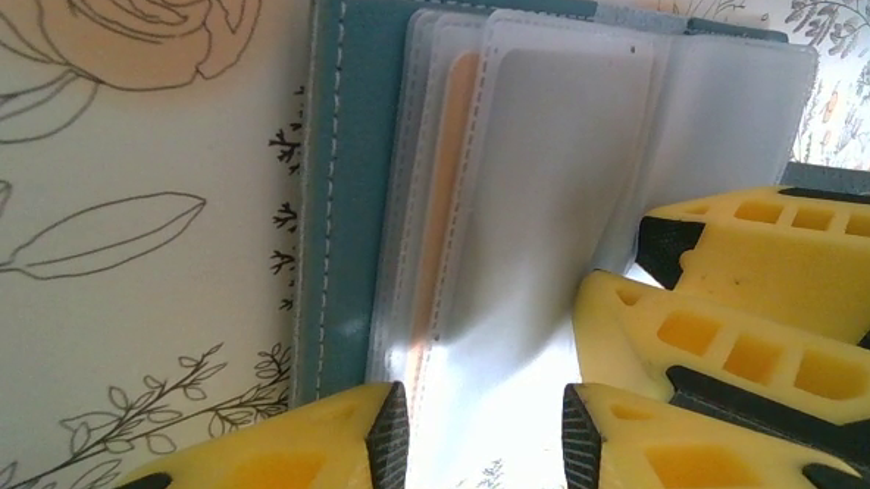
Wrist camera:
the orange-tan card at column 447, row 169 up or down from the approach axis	Up
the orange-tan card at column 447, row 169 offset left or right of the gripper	Left: 6mm
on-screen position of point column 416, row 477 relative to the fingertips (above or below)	Below
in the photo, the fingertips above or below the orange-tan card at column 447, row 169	Below
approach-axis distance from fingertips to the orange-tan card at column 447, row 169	11mm
